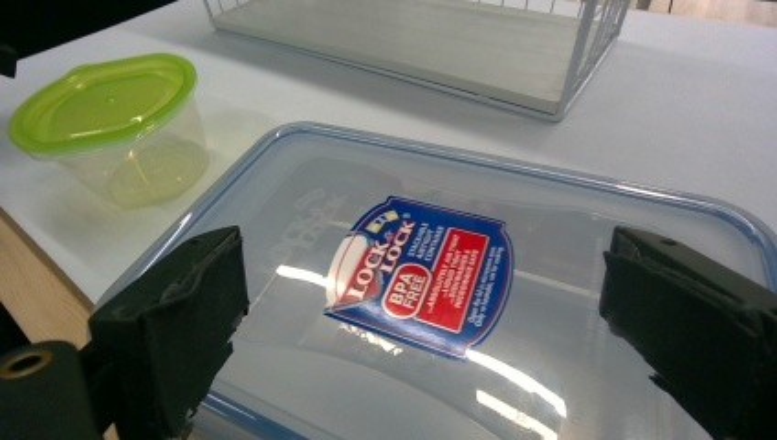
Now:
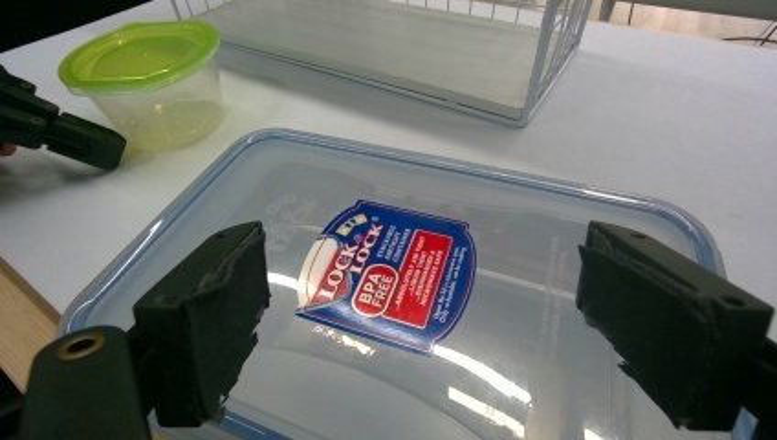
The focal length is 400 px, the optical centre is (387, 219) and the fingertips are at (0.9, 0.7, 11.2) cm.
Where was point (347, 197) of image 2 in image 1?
[377, 192]
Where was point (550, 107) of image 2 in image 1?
[588, 100]
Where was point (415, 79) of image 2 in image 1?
[444, 72]
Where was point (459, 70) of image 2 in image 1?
[490, 63]
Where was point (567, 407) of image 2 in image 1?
[606, 417]
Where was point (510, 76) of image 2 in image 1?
[545, 68]
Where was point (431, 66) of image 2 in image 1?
[462, 59]
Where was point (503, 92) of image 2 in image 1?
[537, 85]
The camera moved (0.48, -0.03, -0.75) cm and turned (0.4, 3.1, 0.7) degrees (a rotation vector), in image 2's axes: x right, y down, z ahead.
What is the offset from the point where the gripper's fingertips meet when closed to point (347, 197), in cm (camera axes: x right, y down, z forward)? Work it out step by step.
Match in image 1: (377, 192)
Lens distortion: small
With the camera's turn undone = (377, 192) rotated by (-0.4, -3.1, -0.7) degrees = (355, 195)
Parallax in x = 355 − 347 = 8 px, too small to triangulate
Depth by eye ≈ 25.8 cm
Right of the camera = (x − centre x) × depth ÷ focal length = (347 − 387) × 25.8 ÷ 400 = -2.6 cm
Down from the camera = (y − centre y) × depth ÷ focal length = (197 − 219) × 25.8 ÷ 400 = -1.4 cm
Offset = (right, down, depth) − fingertips = (-2.6, -1.4, 25.8) − (0.9, 0.7, 11.2) = (-3.5, -2.1, 14.6) cm
Would the fingertips close on that exact spot? no
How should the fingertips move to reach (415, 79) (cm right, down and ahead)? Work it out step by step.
Match in image 1: (444, 72)
Lens distortion: small
With the camera's turn undone = (444, 72) rotated by (-0.4, -3.1, -0.7) degrees = (420, 75)
Parallax in x = 420 − 415 = 5 px, too small to triangulate
Depth by eye ≈ 32.7 cm
Right of the camera = (x − centre x) × depth ÷ focal length = (415 − 387) × 32.7 ÷ 400 = 2.3 cm
Down from the camera = (y − centre y) × depth ÷ focal length = (79 − 219) × 32.7 ÷ 400 = -11.4 cm
Offset = (right, down, depth) − fingertips = (2.3, -11.4, 32.7) − (0.9, 0.7, 11.2) = (1.4, -12.1, 21.5) cm
Would the fingertips close on that exact spot? no
